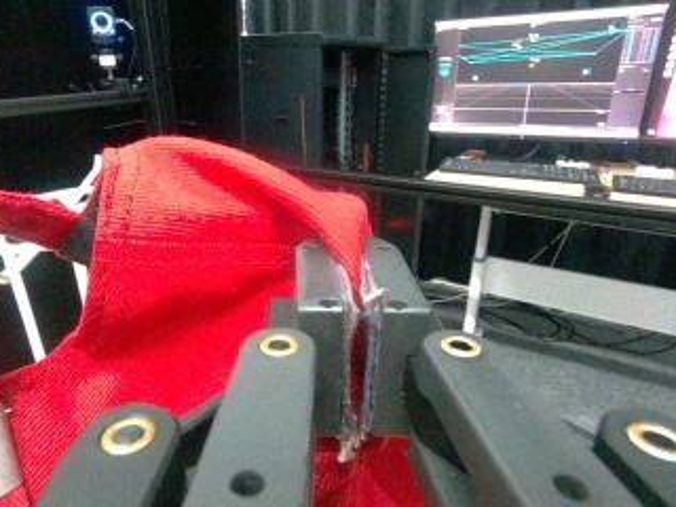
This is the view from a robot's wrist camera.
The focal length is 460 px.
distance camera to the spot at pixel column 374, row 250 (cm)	11
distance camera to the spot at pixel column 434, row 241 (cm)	223
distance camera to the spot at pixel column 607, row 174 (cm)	137
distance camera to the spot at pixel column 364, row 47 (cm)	182
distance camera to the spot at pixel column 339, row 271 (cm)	10
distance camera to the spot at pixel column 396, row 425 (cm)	9
